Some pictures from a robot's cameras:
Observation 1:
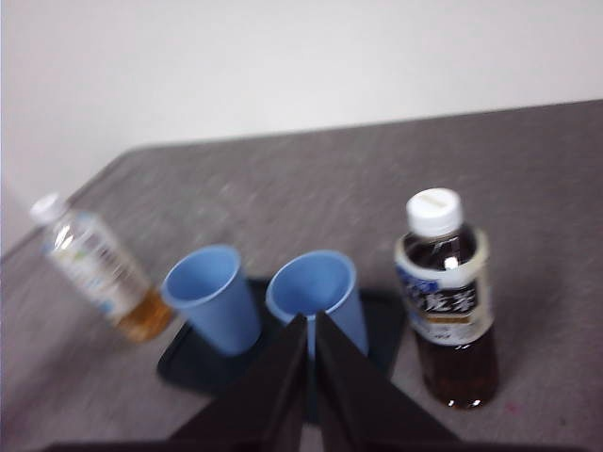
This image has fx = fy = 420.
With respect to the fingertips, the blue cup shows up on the left side of the frame.
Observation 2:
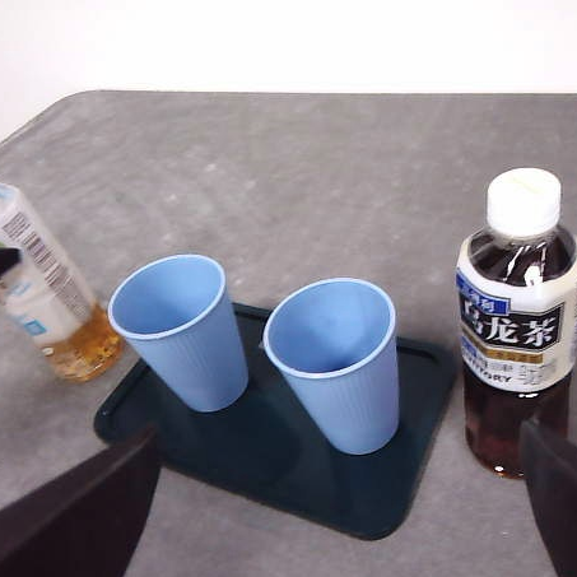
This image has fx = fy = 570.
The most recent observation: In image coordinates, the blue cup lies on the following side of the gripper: left.
